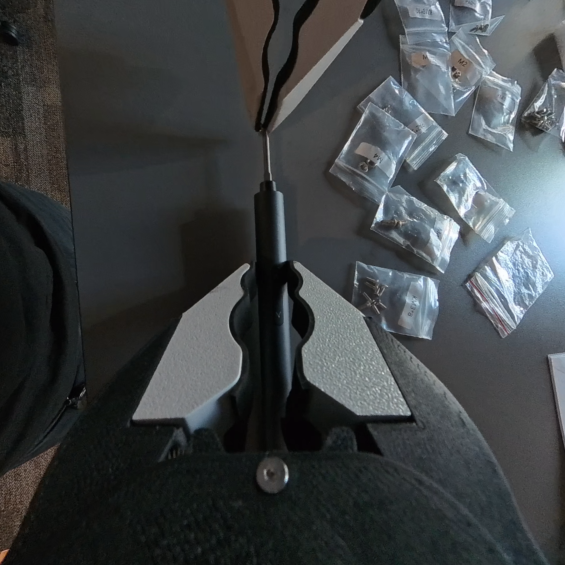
Range to the spot at (465, 295)? (Unit: cm) Answer in JSON.
Answer: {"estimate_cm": 19.3}
How far away does the spot at (232, 350) sit from the point where this was shot? (Unit: cm) Answer in JSON.
Answer: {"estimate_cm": 8.1}
what depth is the spot at (311, 129) at
(Unit: cm) Answer in JSON.
Answer: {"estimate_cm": 17.8}
which one closer to camera, the spot at (215, 506) or the spot at (483, 274)? Answer in JSON.
Answer: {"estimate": "spot at (215, 506)"}
What is the Euclidean distance between the spot at (465, 295) and the spot at (215, 506)? (Unit: cm) Answer in JSON.
Answer: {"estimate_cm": 20.6}
